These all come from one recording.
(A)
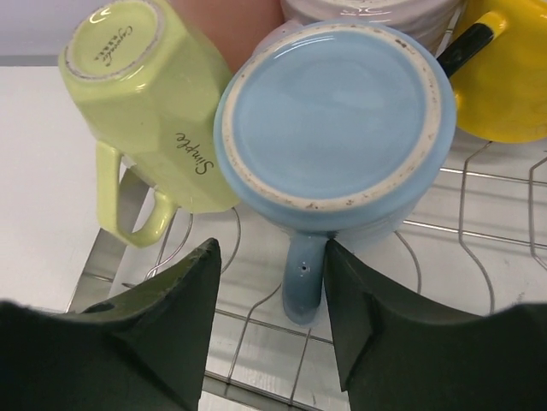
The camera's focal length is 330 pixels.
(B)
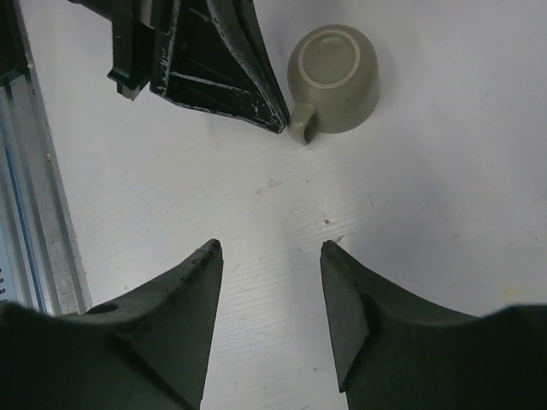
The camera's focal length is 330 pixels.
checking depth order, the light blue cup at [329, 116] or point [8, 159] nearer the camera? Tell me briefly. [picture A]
That's the light blue cup at [329, 116].
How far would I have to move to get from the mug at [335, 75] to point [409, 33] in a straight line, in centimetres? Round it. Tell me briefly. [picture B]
Around 9 centimeters, point to point.
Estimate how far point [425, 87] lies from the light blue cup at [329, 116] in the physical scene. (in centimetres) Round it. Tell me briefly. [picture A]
About 4 centimeters.
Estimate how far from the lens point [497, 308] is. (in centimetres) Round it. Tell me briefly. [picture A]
Around 22 centimeters.
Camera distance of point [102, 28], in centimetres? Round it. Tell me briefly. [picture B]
33 centimeters or so.
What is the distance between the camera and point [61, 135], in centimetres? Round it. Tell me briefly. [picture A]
Roughly 34 centimeters from the viewpoint.
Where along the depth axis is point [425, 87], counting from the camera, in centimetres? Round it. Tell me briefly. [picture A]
It's 13 centimeters away.
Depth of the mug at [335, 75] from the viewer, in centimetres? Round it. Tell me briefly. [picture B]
Close to 21 centimeters.
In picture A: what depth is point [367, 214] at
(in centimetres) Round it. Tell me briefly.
About 12 centimeters from the camera.
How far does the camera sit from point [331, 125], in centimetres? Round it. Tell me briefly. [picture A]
I'd say 14 centimeters.
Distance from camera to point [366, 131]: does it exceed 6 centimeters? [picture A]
Yes.
